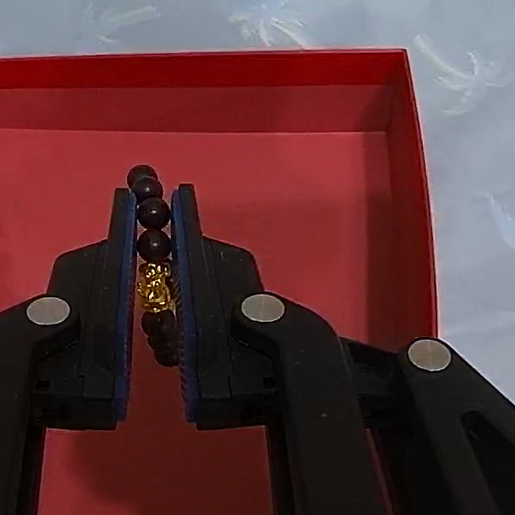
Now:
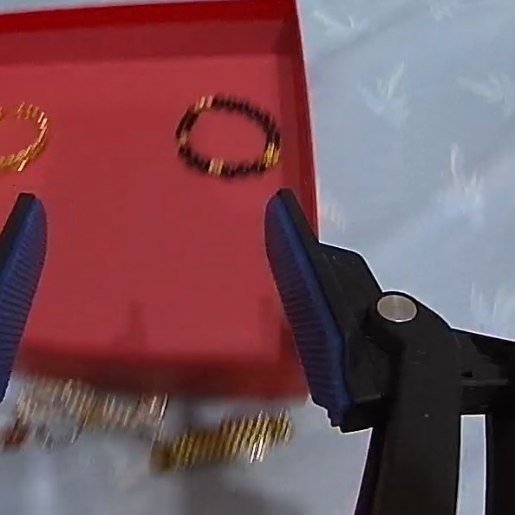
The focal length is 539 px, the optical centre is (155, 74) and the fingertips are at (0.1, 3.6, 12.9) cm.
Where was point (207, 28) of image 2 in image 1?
[271, 92]
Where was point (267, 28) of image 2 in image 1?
[365, 95]
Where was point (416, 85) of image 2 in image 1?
out of view
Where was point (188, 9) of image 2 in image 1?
[237, 63]
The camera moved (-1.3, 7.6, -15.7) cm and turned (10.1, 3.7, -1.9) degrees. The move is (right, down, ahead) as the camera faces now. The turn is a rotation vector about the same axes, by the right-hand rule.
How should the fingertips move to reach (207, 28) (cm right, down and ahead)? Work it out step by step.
Match in image 1: (271, 92)
Lens distortion: small
With the camera's turn undone = (271, 92) rotated by (-10.1, -3.7, 1.9) degrees = (235, 191)
Parallax in y = 191 − 28 = 163 px
Pixels from centre = 191 − 74 = 117 px
Depth = (focal length × move down − pixels from centre × move ahead) / parallax = (539 × 7.6 − 117 × (-15.7)) / 163 = (4096.4 − (-1836.9)) / 163 = 5933.3 / 163 = 36.4 cm
Right of the camera = (x − centre x) × depth / focal length = (207 − 155) × 36.4 / 539 = 3.5 cm
Down from the camera = (y − centre y) × depth / focal length = (28 − 74) × 36.4 / 539 = -3.1 cm
From the fingertips = (right, down, depth) − fingertips = (3.5, -3.1, 36.4) − (0.1, 3.6, 12.9) = (3.4, -6.7, 23.5) cm
Would closing now pinch that exact spot? no
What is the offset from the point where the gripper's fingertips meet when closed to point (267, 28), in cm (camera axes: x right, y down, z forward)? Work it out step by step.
Match in image 1: (365, 95)
Lens distortion: large, but it has little effect on this depth
With the camera's turn undone = (365, 95) rotated by (-10.1, -3.7, 1.9) degrees = (328, 197)
Parallax in y = 197 − 28 = 169 px
Pixels from centre = 197 − 74 = 123 px
Depth = (focal length × move down − pixels from centre × move ahead) / parallax = (539 × 7.6 − 123 × (-15.7)) / 169 = (4096.4 − (-1931.1)) / 169 = 6027.5 / 169 = 35.7 cm
Right of the camera ≈ 7.6 cm
Down from the camera ≈ -3.1 cm
From the fingertips = (right, down, depth) − fingertips = (7.6, -3.1, 35.7) − (0.1, 3.6, 12.9) = (7.5, -6.7, 22.8) cm
Would closing now pinch that exact spot? no
